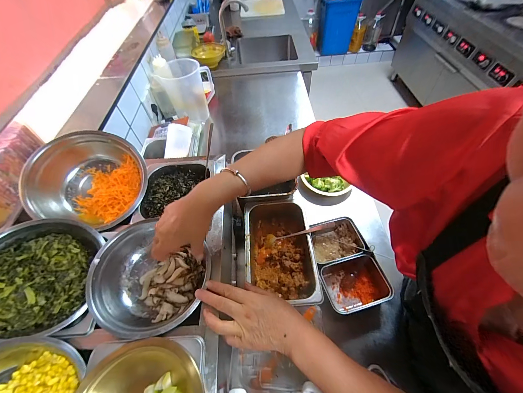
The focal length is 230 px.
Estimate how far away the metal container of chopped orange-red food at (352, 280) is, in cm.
55.3
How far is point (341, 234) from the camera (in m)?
0.587
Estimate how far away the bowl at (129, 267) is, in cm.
38.8
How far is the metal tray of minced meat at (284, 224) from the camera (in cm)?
57.6
